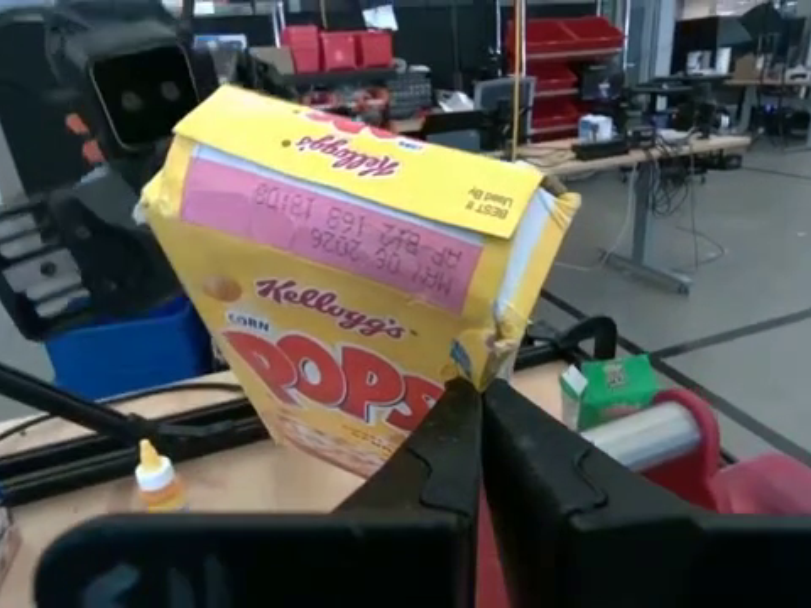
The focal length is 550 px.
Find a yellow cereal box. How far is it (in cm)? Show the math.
Pixel: (360, 242)
Edge pixels: (143, 193), (514, 349)
Apparent size = √((514 − 143)² + (349 − 193)²) = 402 px
Physical size ≈ 8.1 cm
Depth = focal length × physical size / apparent size = 550 × 8.1 / 402 = 11.1 cm
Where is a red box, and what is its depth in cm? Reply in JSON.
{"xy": [372, 41], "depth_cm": 223.0}
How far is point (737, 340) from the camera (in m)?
2.38
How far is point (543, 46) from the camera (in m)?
4.48
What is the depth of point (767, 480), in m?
0.45
